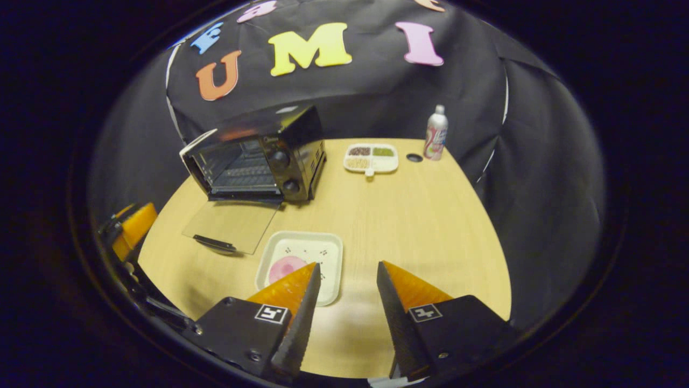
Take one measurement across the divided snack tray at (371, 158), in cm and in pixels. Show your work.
Physical size ≈ 15.7 cm
Edge pixels: (344, 159), (398, 160)
Size in the image = √((398 − 344)² + (160 − 159)²) = 54 px
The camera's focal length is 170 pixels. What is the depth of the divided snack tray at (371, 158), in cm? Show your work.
Distance from the camera = focal length × physical size ÷ size in the image = 170 × 15.7 ÷ 54 = 49.4 cm
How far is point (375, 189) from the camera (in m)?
0.409
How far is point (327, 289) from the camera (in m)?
0.242
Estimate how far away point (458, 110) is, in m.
0.535
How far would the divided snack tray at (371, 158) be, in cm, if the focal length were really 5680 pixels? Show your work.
Distance from the camera = focal length × physical size ÷ size in the image = 5680 × 15.7 ÷ 54 = 1651.4 cm
